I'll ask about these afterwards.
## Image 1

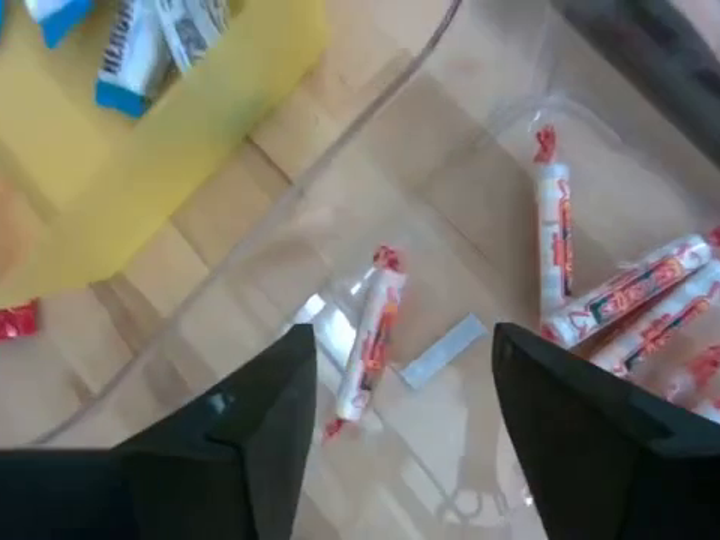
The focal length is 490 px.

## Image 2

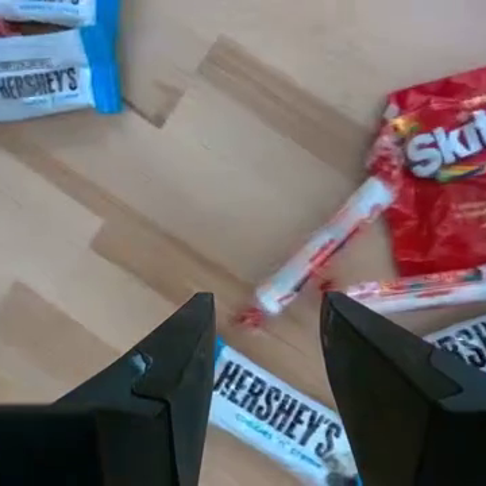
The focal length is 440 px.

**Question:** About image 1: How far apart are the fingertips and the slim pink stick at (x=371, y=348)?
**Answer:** That's about 89 millimetres.

